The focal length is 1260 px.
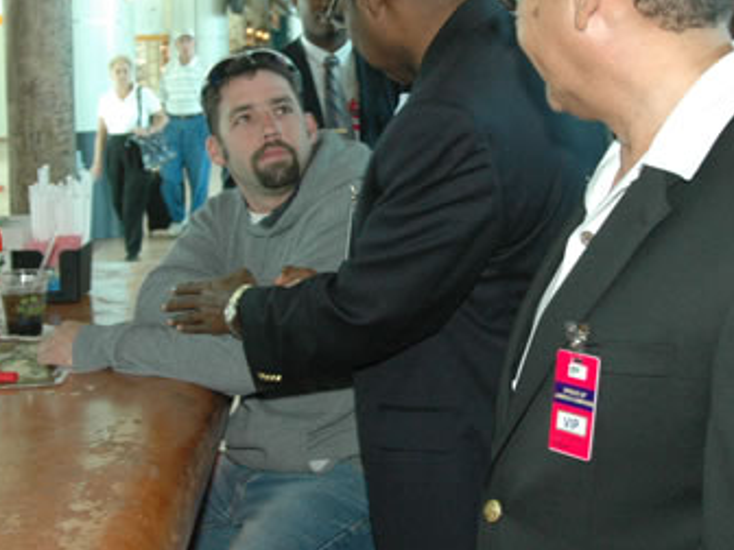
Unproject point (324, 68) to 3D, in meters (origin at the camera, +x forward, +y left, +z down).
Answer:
(5.52, 0.19, -0.91)

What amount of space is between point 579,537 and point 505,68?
3.30 ft

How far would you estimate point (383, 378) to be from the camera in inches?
86.6

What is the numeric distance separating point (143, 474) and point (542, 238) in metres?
0.79

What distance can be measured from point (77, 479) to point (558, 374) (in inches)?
29.7

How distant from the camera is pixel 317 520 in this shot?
2.41 metres

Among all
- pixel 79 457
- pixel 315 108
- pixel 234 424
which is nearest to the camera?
pixel 79 457

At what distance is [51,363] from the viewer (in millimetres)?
2402

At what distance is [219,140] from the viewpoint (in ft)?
9.49

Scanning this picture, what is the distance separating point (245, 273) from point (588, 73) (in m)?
1.27

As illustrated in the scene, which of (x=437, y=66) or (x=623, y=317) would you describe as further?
(x=437, y=66)

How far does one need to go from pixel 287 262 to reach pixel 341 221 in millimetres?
153

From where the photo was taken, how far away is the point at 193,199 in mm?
11337

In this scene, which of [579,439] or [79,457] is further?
[79,457]

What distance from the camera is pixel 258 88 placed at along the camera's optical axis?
2809 mm

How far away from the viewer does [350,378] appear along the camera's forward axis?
254 centimetres

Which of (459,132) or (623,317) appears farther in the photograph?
(459,132)

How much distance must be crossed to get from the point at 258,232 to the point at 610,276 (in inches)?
62.0

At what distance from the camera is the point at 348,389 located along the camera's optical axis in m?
2.56

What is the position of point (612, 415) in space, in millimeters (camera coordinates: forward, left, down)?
(1247, -243, 139)

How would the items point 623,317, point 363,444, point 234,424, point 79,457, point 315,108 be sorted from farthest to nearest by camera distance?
point 315,108
point 234,424
point 363,444
point 79,457
point 623,317

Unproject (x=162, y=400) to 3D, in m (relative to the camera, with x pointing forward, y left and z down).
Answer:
(2.24, 0.36, 0.22)

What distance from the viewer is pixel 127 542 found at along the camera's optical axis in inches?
59.9
